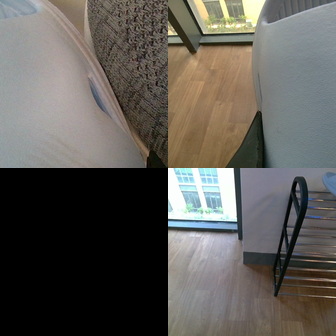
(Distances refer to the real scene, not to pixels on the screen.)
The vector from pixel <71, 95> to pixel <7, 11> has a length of 5.3 cm.
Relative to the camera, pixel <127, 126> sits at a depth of 9.2 cm.
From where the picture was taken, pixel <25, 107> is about 7.0 cm away.
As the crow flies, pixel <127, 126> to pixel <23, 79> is 4.2 cm.
